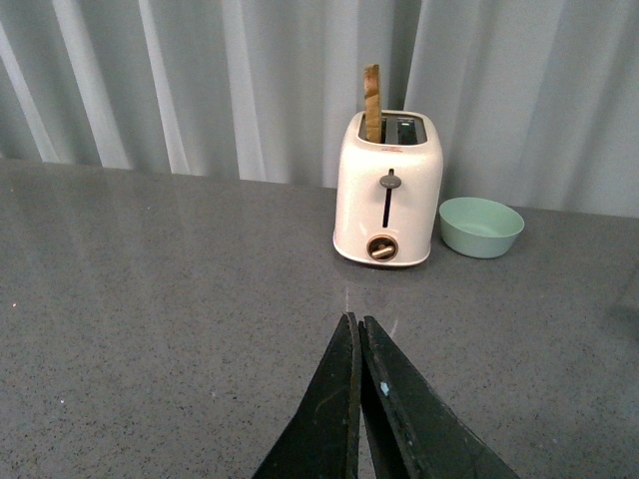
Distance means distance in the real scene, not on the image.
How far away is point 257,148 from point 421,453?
72.1 cm

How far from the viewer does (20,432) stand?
0.334 metres

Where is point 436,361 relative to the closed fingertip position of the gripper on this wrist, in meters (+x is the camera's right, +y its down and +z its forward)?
(0.111, 0.098, 0.305)

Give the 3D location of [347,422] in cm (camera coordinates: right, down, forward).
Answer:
(0.5, 2.9, 6.4)

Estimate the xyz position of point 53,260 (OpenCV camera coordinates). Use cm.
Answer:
(-37.4, 2.2, 55.5)

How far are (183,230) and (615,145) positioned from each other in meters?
0.708

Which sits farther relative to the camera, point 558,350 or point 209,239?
point 209,239

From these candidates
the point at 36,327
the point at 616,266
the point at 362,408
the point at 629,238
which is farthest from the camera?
the point at 629,238

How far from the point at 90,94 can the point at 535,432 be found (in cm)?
86.7

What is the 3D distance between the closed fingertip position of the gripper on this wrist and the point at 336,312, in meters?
0.370

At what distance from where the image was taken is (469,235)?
54.6 centimetres

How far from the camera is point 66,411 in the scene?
35.1 cm

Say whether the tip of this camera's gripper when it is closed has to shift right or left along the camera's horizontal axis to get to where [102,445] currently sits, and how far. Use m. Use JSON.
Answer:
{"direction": "left", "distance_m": 0.187}

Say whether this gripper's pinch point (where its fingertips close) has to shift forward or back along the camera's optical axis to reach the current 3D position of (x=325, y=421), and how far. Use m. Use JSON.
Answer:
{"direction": "back", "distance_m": 0.037}

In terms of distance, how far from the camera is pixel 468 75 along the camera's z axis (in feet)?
2.012

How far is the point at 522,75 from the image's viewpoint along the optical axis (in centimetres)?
58.8

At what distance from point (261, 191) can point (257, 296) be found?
12.61 inches

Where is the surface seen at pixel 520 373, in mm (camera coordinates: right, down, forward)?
(201, 129, 395)

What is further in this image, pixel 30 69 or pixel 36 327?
pixel 30 69

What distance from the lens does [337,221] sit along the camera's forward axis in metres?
0.532

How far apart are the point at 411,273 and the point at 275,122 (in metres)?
0.372

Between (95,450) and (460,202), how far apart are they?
1.880 feet

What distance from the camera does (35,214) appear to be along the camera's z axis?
0.674 metres

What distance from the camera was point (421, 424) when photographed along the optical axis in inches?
2.51

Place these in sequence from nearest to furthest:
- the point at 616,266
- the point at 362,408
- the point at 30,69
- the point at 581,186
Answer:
the point at 362,408 → the point at 616,266 → the point at 581,186 → the point at 30,69

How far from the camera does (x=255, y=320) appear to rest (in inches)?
17.88

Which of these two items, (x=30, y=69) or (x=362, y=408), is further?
(x=30, y=69)
